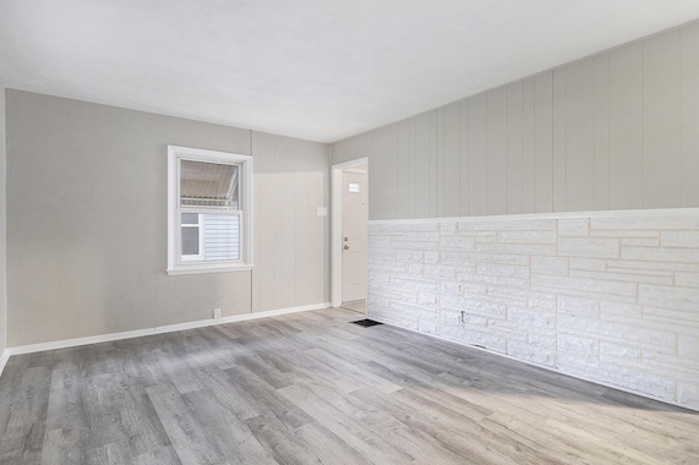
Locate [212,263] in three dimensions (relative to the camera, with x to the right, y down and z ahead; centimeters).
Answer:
(-183, 42, 511)

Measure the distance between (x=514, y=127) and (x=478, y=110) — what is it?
0.50 meters

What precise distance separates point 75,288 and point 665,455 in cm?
521

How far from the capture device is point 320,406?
103 inches

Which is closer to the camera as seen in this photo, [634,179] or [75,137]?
[634,179]

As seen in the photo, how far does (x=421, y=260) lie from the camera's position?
448cm

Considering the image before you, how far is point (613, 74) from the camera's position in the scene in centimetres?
282

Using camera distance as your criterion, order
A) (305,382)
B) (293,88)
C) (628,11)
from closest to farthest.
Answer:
1. (628,11)
2. (305,382)
3. (293,88)

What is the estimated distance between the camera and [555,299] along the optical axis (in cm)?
316

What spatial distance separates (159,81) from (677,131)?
431 cm

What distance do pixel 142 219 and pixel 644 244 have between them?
501 centimetres

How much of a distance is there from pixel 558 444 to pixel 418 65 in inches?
116

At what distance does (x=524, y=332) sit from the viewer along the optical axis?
11.1 feet

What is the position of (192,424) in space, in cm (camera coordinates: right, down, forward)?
(-100, 123, 244)

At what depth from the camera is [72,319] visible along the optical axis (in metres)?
4.16

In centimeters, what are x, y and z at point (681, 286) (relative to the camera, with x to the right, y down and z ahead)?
(229, 38, 247)

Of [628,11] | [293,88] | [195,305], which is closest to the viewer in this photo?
[628,11]

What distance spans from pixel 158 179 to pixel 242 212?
1.14 meters

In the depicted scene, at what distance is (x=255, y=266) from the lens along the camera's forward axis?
5349 millimetres

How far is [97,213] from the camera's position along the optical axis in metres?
4.30

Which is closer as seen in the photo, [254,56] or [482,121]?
[254,56]

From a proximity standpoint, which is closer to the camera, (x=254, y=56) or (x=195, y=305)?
(x=254, y=56)

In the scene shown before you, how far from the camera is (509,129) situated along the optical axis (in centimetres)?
352
